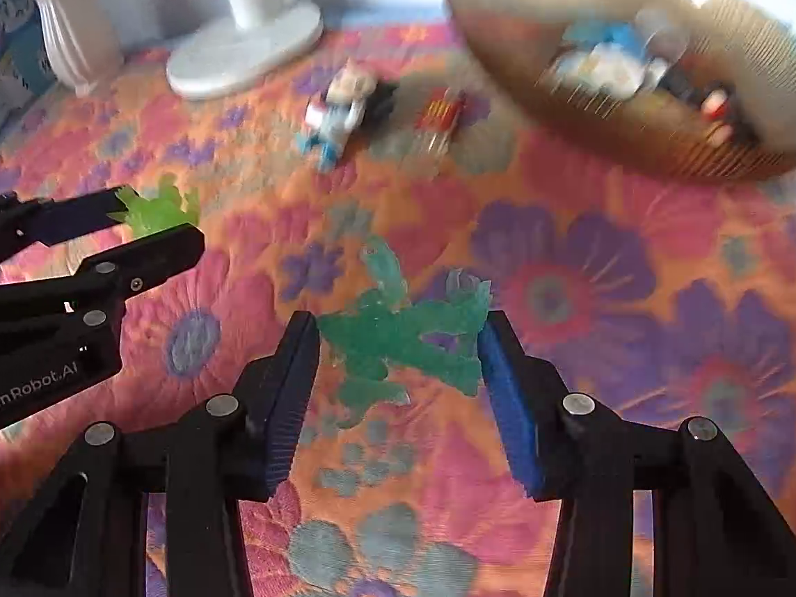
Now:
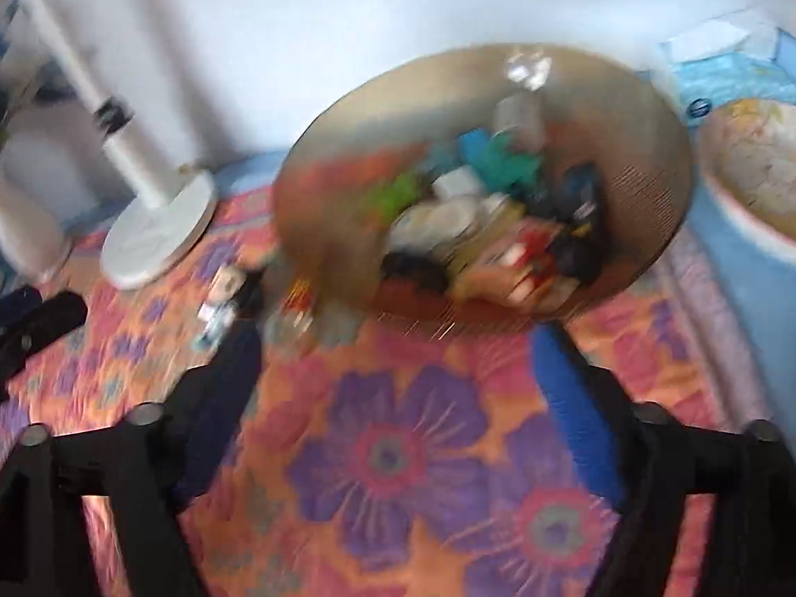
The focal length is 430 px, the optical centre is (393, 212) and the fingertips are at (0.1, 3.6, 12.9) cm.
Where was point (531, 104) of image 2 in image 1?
[678, 19]
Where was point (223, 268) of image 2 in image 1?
[347, 71]
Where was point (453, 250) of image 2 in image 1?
[622, 99]
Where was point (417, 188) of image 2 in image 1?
[571, 49]
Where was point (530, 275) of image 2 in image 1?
[721, 126]
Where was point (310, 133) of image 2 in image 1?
out of view
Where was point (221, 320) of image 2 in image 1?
[340, 121]
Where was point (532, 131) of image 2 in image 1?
[681, 39]
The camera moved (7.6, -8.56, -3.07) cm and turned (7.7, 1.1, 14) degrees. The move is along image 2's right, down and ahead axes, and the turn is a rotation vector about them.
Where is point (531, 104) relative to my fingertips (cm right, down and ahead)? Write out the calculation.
In image 1: (678, 19)
Lens distortion: too large to triangulate
Estimated depth: about 32.5 cm
Right of the camera: about 11.1 cm
Down from the camera: about -8.8 cm
From the fingertips = (right, down, depth) - fingertips = (11.1, -8.8, 32.5) - (0.1, 3.6, 12.9) = (11.0, -12.4, 19.6) cm
Is that point where the fingertips would close? no
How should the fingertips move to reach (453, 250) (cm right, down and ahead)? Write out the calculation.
In image 1: (622, 99)
Lens distortion: too large to triangulate
Estimated depth: about 26.0 cm
Right of the camera = (x - centre x) * depth / focal length = (453 - 393) * 26.0 / 430 = 3.6 cm
Down from the camera = (y - centre y) * depth / focal length = (250 - 212) * 26.0 / 430 = 2.3 cm
From the fingertips = (right, down, depth) - fingertips = (3.6, 2.3, 26.0) - (0.1, 3.6, 12.9) = (3.5, -1.3, 13.1) cm
Is that point where the fingertips would close? no
